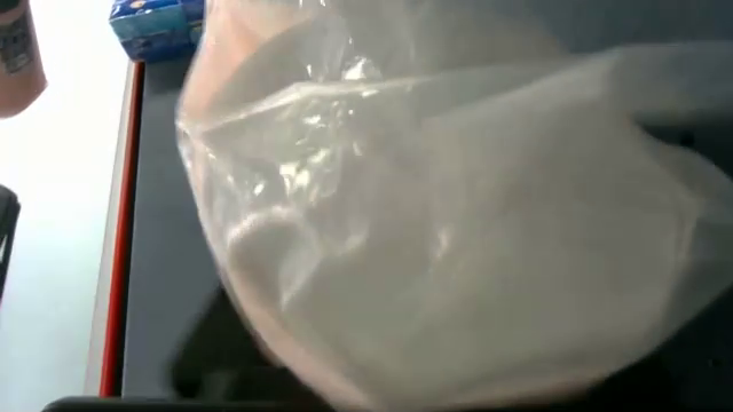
The spot at 124,377 is at a depth of 224 mm.
The distance between the lens and the spot at 155,309 is 248 mm.
Going straight from the spot at 149,269 to the spot at 133,338 covers 49 mm.
